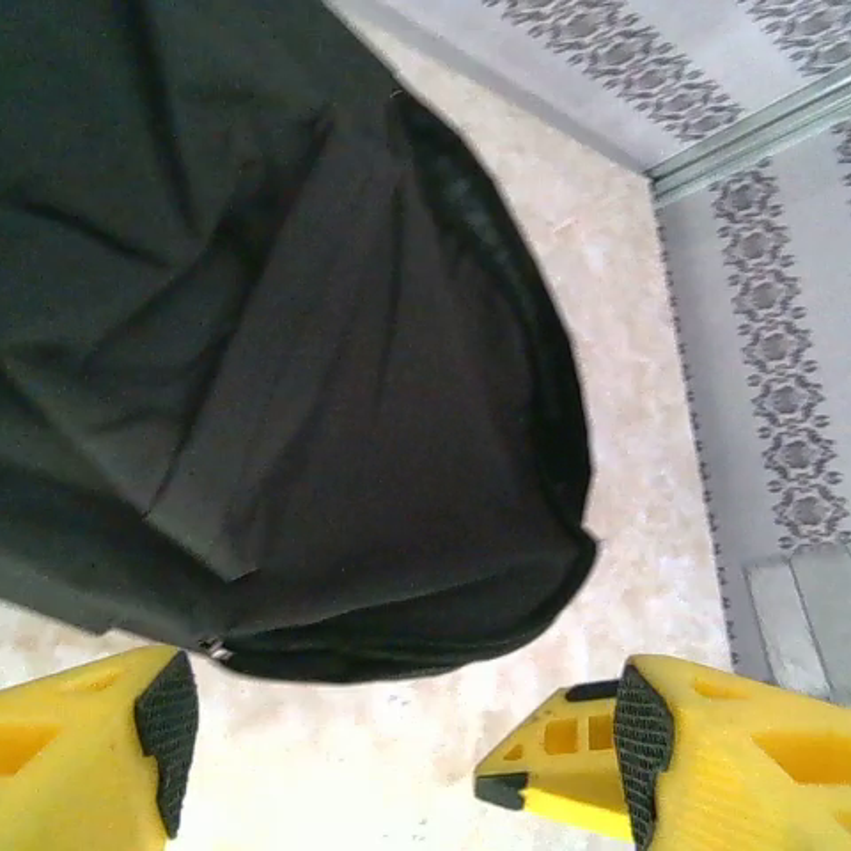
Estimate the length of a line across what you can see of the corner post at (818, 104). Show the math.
True size ≈ 5.0 cm
Edge pixels: (808, 85), (831, 127)
Apparent size = √((831 - 808)² + (127 - 85)²) = 48 px
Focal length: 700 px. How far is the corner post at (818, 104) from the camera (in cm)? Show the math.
Depth = focal length · true size / apparent size = 700 · 5.0 / 48 = 72.9 cm
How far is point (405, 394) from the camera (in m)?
0.324
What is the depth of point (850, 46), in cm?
66.4
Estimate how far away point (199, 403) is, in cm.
23.4
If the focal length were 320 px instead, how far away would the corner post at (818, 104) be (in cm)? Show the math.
Depth = focal length · true size / apparent size = 320 · 5.0 / 48 = 33.3 cm
